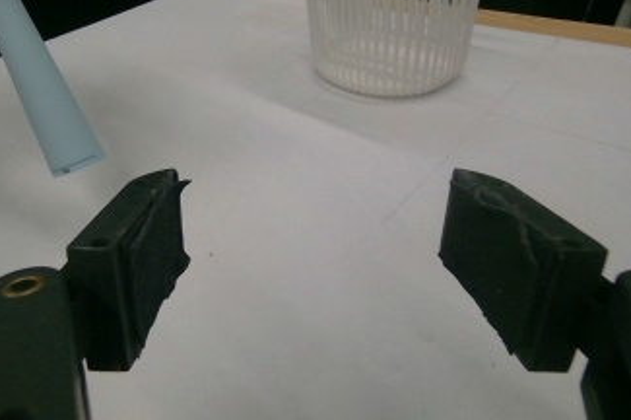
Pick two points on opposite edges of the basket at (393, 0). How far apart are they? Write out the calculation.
Real size ≈ 11.8 cm
Edges: (309, 25), (472, 25)
Size in the image = 472 - 309 = 163 px
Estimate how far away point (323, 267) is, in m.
0.208
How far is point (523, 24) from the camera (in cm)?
44.1
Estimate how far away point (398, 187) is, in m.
0.246
